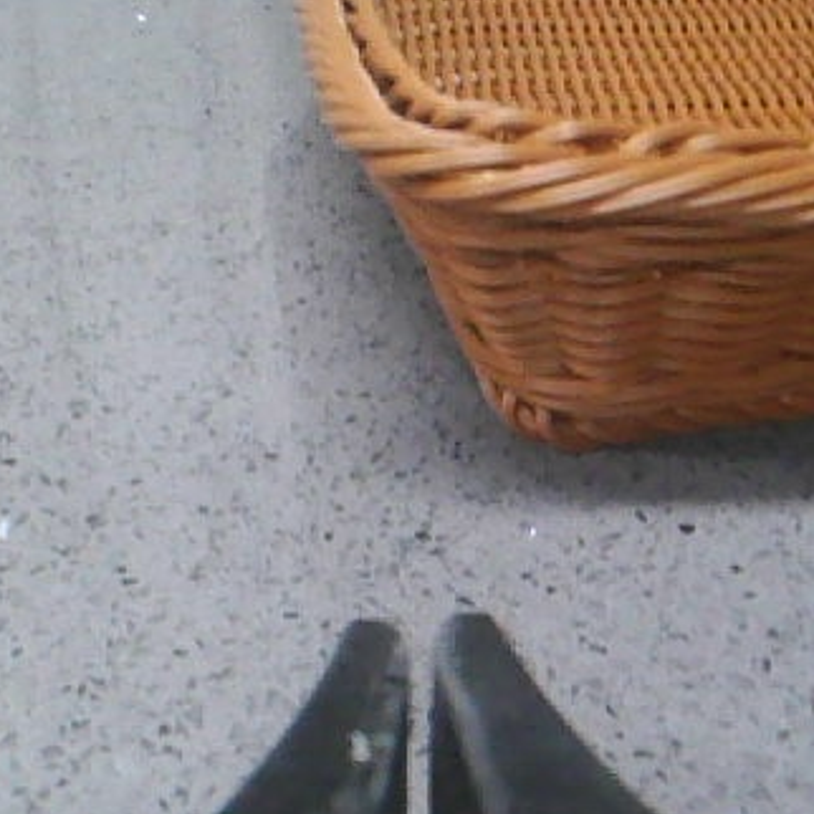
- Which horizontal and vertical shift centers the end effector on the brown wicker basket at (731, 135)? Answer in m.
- Right by 0.05m / up by 0.05m.
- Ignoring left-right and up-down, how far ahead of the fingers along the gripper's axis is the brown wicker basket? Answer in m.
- 0.08m.
